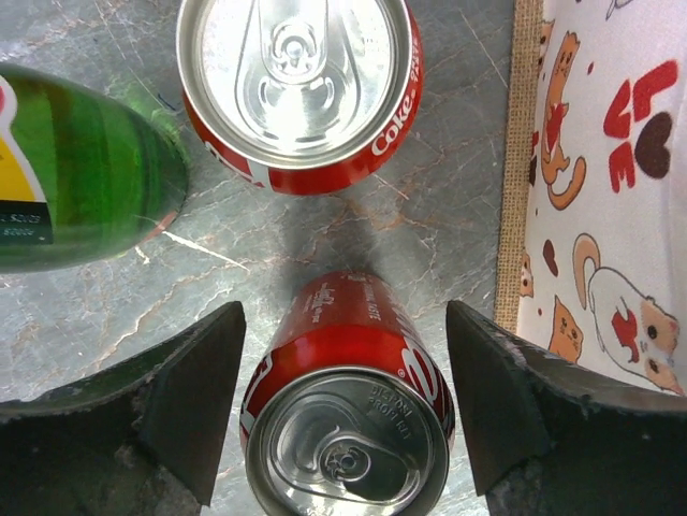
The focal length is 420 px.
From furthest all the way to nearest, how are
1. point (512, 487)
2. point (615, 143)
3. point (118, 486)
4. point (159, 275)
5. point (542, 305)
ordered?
point (159, 275) > point (542, 305) > point (615, 143) > point (512, 487) > point (118, 486)

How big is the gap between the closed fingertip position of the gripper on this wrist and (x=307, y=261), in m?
0.072

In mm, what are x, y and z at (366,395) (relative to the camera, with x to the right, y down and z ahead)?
(4, 35, 107)

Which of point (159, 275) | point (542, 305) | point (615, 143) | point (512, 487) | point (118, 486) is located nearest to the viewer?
point (118, 486)

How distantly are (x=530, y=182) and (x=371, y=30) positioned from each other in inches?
5.49

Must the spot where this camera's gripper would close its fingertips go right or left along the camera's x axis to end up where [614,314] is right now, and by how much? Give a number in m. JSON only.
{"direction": "right", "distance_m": 0.083}

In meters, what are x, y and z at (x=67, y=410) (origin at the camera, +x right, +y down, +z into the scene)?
(-0.042, 0.023, 0.062)

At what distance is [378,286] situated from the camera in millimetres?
193

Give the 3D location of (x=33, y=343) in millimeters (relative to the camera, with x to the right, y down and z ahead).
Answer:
(-169, 46, 221)

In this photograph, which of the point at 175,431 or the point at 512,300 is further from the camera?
the point at 512,300

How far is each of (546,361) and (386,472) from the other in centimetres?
5.1

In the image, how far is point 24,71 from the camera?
0.122m

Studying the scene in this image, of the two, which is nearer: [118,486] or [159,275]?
[118,486]

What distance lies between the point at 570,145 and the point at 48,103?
16.9 centimetres

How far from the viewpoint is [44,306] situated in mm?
218

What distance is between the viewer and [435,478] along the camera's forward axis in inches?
4.40

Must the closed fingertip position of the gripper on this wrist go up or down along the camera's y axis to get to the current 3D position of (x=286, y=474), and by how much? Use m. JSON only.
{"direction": "down", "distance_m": 0.039}

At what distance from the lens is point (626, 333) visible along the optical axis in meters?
0.120

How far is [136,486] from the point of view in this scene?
0.076 m

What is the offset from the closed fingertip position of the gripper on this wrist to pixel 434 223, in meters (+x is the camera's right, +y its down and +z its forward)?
(0.045, -0.037, 0.066)

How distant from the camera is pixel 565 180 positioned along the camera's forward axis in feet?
0.510

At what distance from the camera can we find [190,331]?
0.113 metres

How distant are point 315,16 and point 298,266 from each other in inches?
5.42

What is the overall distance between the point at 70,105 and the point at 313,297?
102 mm

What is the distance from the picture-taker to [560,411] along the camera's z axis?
0.229 ft

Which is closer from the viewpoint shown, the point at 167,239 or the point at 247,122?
the point at 247,122
